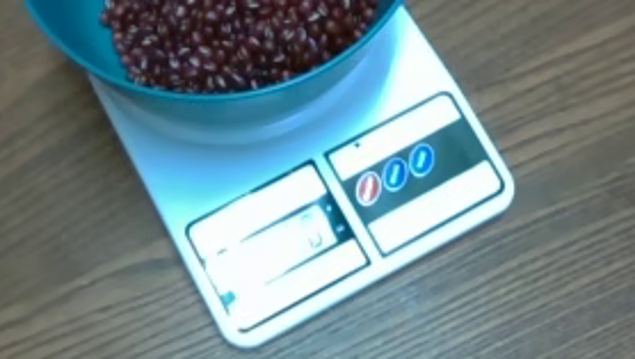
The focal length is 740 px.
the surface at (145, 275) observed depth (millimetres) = 352
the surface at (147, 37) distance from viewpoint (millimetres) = 341
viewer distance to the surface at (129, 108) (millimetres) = 347
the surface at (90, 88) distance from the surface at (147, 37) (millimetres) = 64
